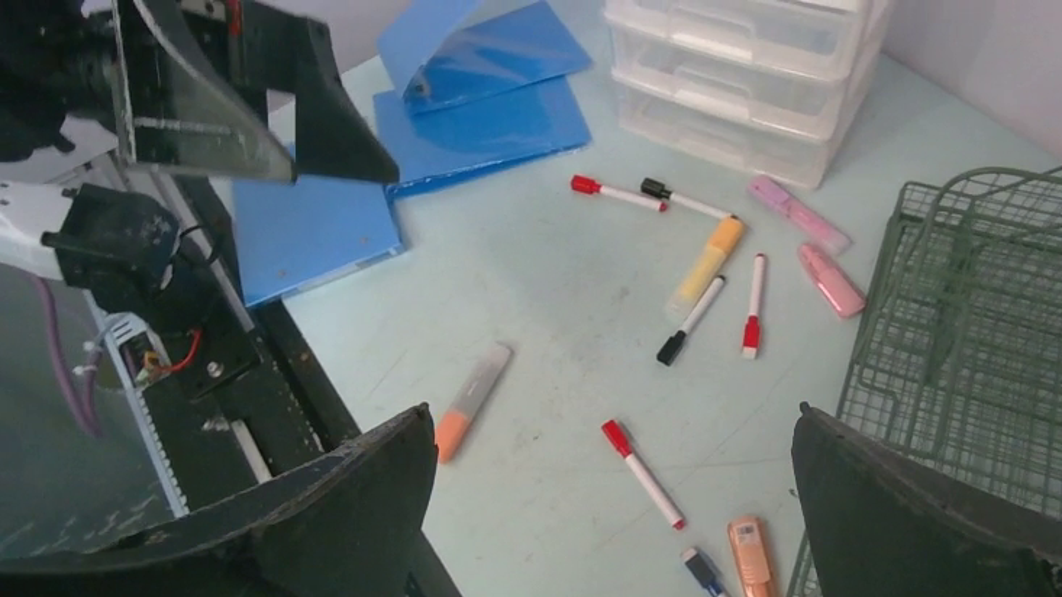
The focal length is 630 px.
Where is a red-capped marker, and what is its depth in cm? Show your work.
Location: (616, 435)
Edge pixels: (606, 422), (680, 527)
Span in the image = sqrt((680 - 606)^2 + (527 - 422)^2) = 128 px
Physical span: about 10.4 cm
Depth = focal length * physical span / span in the image = 630 * 10.4 / 128 = 51.2 cm
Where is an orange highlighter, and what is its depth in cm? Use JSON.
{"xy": [748, 539], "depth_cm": 46.8}
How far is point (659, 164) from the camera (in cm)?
67.1
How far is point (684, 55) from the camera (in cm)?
57.5
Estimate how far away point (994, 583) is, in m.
0.070
